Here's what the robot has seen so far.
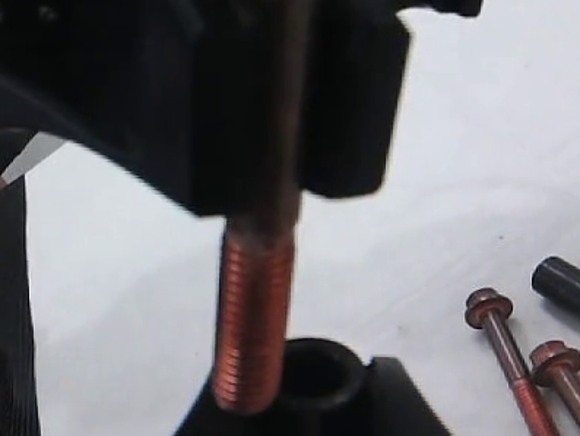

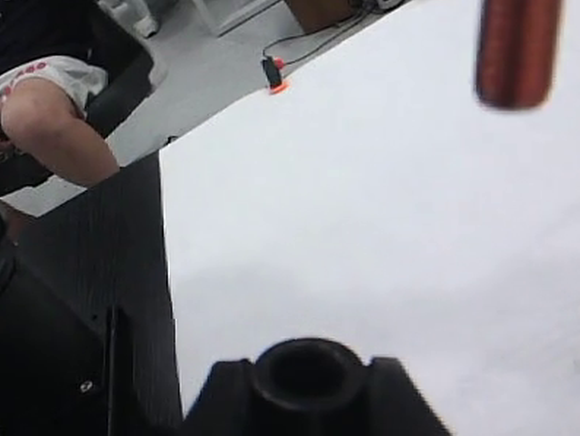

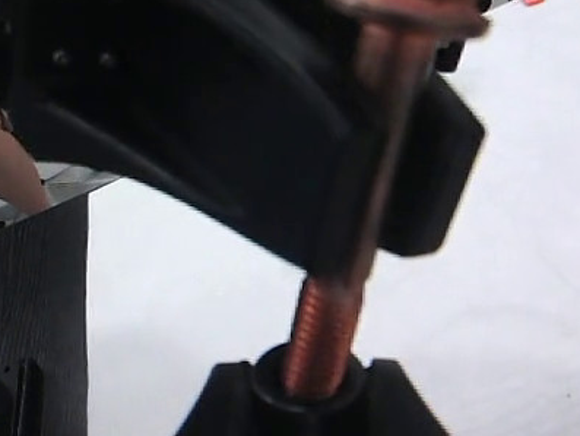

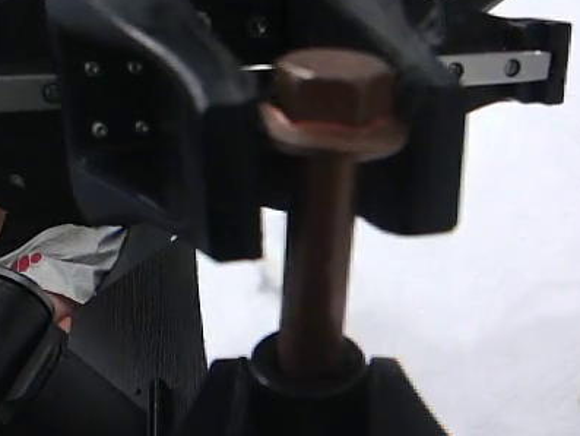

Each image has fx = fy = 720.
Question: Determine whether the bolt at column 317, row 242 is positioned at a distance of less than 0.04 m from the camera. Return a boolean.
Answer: false

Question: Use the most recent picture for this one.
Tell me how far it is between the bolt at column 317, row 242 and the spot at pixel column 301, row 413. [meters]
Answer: ~0.025 m

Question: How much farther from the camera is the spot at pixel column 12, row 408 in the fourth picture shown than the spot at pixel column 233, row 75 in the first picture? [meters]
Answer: 0.390 m

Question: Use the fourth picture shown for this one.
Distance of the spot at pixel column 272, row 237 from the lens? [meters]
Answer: ~0.614 m

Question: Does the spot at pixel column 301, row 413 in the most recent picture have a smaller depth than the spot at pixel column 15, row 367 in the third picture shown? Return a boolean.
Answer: true

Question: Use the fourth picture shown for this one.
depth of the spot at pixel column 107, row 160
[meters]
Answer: ~0.131 m

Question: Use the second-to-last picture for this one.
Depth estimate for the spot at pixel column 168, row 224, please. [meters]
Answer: ~0.607 m

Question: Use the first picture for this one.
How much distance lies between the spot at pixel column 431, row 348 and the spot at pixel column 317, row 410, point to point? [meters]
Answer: ~0.225 m

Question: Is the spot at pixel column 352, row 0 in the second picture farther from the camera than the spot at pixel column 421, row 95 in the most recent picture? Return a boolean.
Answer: true

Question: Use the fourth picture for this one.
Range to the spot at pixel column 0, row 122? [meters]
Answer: ~0.157 m

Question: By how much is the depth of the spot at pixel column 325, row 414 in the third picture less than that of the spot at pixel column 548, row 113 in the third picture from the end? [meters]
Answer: 0.352 m

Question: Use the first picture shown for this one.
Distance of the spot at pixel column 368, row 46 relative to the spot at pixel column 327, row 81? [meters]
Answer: ~0.005 m

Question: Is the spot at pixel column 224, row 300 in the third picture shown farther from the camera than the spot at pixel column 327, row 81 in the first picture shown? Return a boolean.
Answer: true

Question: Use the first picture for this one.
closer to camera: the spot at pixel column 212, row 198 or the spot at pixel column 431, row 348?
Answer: the spot at pixel column 212, row 198

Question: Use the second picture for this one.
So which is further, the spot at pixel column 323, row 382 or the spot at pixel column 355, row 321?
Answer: the spot at pixel column 355, row 321

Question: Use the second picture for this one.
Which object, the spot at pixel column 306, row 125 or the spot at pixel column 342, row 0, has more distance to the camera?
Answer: the spot at pixel column 342, row 0

